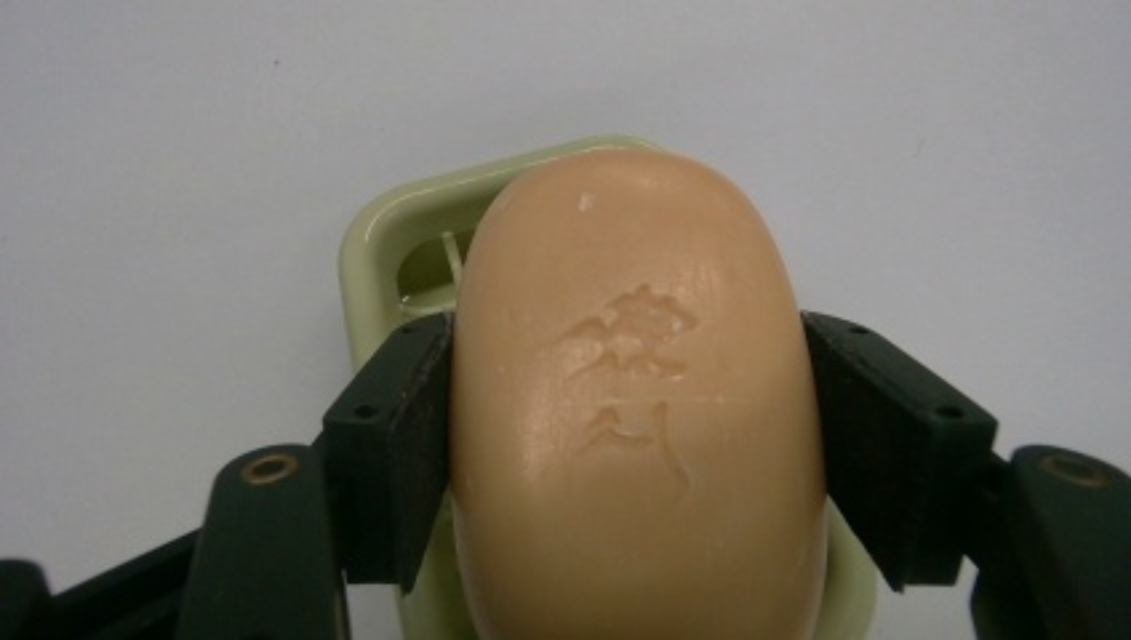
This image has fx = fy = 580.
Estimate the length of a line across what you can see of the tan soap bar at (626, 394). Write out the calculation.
True span ≈ 5.1 cm
Opposite edges: (454, 394), (812, 394)
Apparent span = 812 − 454 = 358 px
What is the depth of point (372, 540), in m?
0.069
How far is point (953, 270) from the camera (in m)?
0.163
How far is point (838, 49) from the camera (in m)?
0.199
